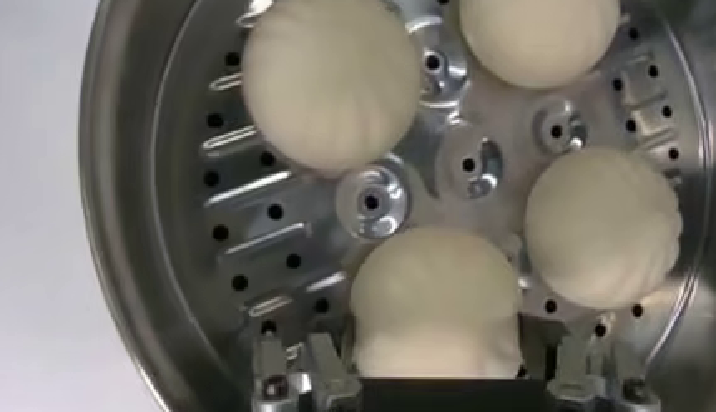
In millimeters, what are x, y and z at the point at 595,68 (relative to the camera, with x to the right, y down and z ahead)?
(123, -71, 270)

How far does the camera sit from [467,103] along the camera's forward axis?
0.851ft

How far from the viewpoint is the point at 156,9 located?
0.19 m

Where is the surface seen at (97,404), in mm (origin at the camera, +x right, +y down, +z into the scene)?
(-166, 127, 366)

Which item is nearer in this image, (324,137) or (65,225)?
(324,137)

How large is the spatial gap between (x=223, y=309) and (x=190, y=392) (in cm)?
6.1

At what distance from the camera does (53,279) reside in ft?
1.20

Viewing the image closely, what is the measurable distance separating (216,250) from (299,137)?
0.06 metres

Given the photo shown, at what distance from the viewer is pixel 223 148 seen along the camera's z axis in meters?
0.24

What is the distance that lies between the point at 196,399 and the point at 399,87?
13.2 cm

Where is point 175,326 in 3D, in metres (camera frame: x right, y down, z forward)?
(-0.067, 0.044, 0.208)

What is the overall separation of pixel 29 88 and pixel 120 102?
0.783 ft

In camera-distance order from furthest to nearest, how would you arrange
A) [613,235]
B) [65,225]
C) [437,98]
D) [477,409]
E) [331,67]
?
1. [65,225]
2. [437,98]
3. [613,235]
4. [331,67]
5. [477,409]

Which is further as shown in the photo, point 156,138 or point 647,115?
point 647,115

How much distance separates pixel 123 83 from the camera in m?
0.18

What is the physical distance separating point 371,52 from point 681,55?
18.0cm

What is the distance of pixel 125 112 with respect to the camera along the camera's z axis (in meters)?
0.18

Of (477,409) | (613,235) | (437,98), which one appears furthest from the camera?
(437,98)

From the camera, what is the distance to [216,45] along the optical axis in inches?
9.34

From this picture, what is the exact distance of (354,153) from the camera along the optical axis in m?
0.22

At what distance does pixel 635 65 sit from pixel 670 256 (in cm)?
10.7

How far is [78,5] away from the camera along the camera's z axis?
1.224ft

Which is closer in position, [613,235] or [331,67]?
[331,67]
